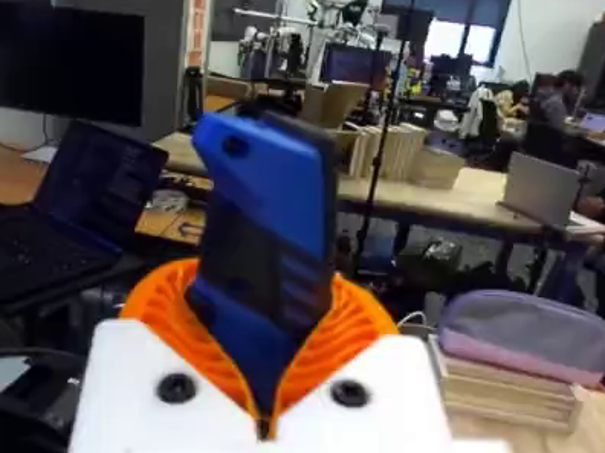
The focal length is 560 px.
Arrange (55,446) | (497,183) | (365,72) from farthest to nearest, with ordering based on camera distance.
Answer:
(365,72)
(497,183)
(55,446)

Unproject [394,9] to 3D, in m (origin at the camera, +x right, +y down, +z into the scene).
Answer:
(0.911, -2.173, 5.727)

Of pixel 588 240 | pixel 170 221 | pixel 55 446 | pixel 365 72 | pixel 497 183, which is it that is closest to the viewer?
pixel 55 446

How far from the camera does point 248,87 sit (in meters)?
3.338

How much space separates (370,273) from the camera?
98.68 inches

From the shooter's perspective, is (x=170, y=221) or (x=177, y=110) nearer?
(x=170, y=221)

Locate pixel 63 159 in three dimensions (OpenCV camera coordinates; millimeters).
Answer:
(-461, -130, 1042)

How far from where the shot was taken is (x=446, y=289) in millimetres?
2370

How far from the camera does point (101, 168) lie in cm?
99.1

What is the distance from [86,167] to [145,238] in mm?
256

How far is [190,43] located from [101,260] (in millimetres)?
2049

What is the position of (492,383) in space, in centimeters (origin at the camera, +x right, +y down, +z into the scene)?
(25.0, 20.9, 76.4)

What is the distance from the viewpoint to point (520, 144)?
5508mm

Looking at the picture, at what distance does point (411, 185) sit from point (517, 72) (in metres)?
4.362

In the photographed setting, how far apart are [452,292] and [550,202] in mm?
549

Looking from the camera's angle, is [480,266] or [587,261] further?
[480,266]

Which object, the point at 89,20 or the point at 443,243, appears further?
the point at 443,243

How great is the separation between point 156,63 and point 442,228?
148.6 centimetres

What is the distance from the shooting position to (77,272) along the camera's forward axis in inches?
32.79

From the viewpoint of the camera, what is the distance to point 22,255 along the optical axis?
846 mm

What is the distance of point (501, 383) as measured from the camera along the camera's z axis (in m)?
0.767

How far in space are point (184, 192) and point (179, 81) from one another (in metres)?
1.256

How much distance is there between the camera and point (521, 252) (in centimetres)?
289.9
